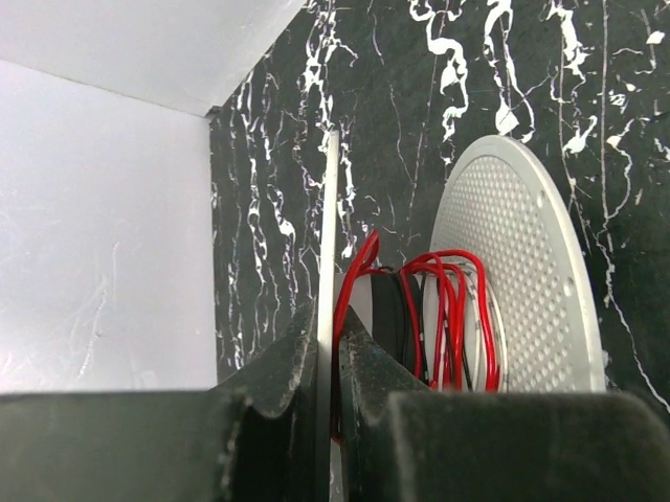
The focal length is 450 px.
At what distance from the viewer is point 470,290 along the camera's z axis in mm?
157

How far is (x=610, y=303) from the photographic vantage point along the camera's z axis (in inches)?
8.44

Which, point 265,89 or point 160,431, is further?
point 265,89

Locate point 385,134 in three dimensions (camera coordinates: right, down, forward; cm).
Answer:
(4.0, -9.1, 35.5)

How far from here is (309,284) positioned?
414 millimetres

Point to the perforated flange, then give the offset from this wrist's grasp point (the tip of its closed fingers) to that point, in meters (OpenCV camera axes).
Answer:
(529, 282), offset (0.059, -0.010, -0.017)

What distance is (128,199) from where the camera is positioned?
0.584m

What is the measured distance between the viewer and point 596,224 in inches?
8.80

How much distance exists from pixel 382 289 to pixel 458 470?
0.443ft

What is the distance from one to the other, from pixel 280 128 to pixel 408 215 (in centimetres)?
22.8

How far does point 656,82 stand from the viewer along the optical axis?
21.0 centimetres

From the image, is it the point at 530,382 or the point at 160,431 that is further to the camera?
the point at 530,382

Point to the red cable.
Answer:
(444,314)

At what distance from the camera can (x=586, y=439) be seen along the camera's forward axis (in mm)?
31

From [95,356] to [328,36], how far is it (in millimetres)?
425

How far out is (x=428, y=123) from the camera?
321 millimetres

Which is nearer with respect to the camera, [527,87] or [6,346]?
[527,87]

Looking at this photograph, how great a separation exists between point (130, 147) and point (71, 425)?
2.119 feet

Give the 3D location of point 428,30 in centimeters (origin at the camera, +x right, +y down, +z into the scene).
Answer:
(6.9, -16.2, 33.2)
